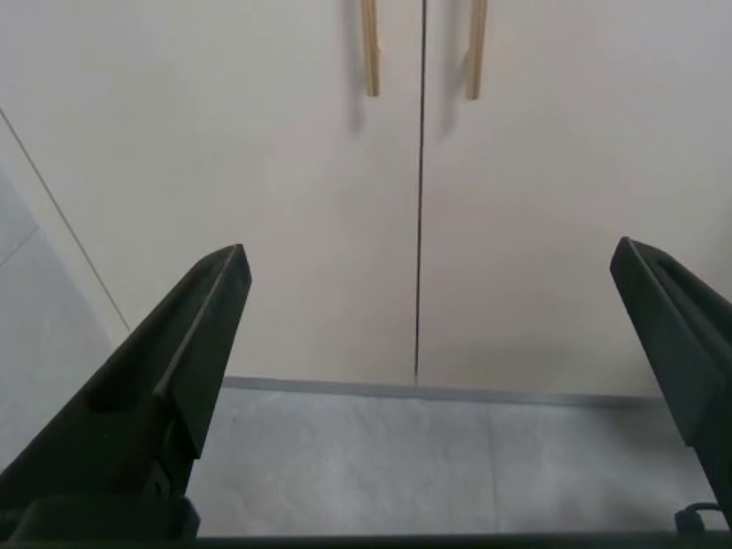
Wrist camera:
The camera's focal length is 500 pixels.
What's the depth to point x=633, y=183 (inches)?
It's roughly 17.3 in from the lens.
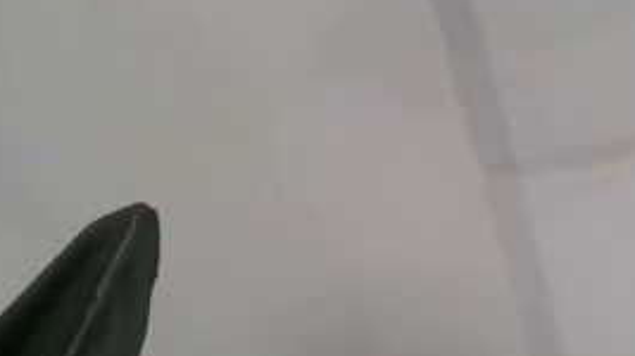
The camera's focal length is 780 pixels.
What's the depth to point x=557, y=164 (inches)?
It's roughly 14.2 in from the lens.
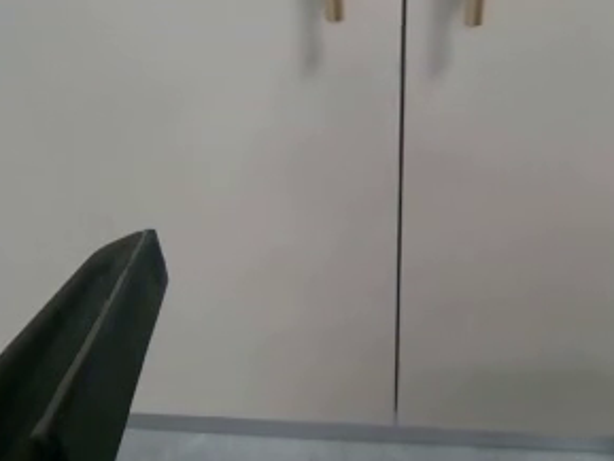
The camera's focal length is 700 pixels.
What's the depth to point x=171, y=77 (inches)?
It's roughly 17.7 in from the lens.
